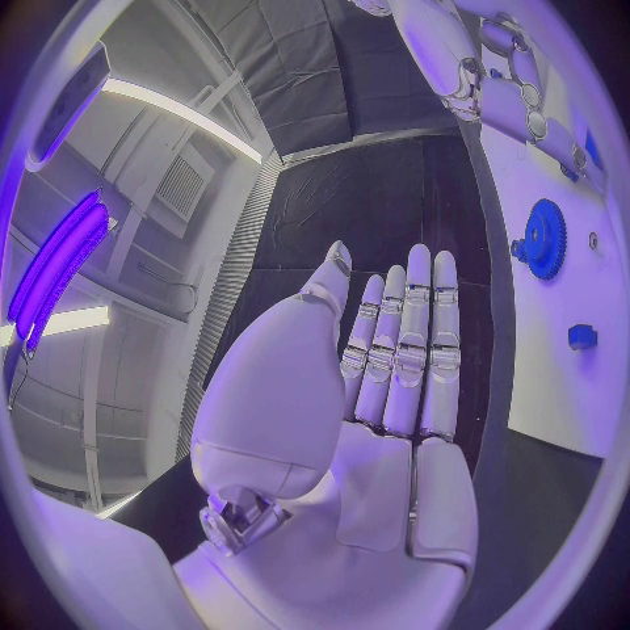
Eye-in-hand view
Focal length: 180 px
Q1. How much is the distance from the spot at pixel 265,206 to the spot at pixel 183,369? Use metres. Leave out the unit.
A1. 1.34

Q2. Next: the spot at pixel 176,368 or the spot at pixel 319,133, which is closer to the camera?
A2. spot at pixel 319,133

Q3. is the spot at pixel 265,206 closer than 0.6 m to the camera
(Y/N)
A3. N

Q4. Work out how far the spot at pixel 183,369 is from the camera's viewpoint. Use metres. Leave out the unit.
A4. 1.30

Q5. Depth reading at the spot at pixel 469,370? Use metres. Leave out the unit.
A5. 0.48

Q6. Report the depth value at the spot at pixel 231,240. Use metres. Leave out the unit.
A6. 1.47

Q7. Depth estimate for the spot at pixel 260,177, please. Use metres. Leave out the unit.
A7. 1.56

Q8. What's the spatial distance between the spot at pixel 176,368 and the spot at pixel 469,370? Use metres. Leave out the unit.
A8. 2.04

